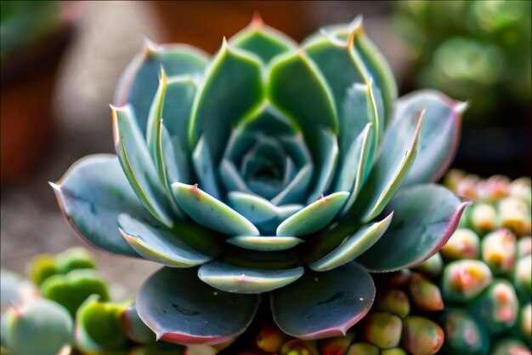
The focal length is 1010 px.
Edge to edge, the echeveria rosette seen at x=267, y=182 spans 101 millimetres.
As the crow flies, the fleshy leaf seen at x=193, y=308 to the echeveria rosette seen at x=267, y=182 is 43 millimetres.
